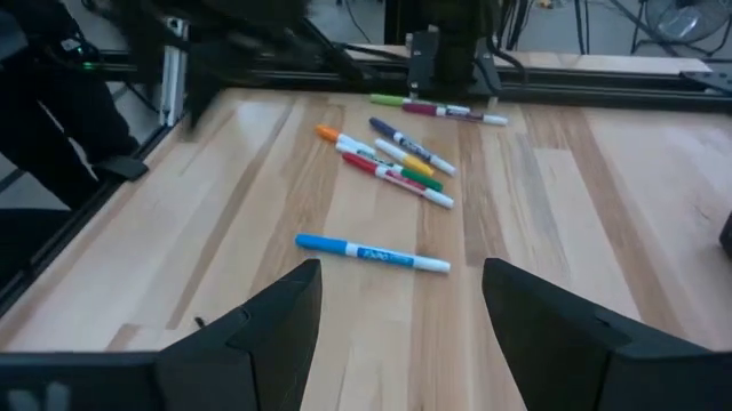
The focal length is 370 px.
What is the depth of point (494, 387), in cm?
24.9
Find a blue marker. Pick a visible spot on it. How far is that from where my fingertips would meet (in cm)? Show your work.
Where the fingertips would meet: pixel (403, 270), depth ≈ 10.9 cm
Blue marker: pixel (372, 251), depth ≈ 31.9 cm
Ahead = object depth − fingertip depth = 31.9 − 10.9 = 21.0 cm
Right of the fingertips ≈ -0.6 cm
Down from the fingertips ≈ 2.0 cm
Straight-line distance = √(ahead² + right² + down²) = √(21.0² + (-0.6)² + 2.0²) = 21.1 cm
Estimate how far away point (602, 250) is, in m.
0.329
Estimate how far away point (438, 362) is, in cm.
26.1
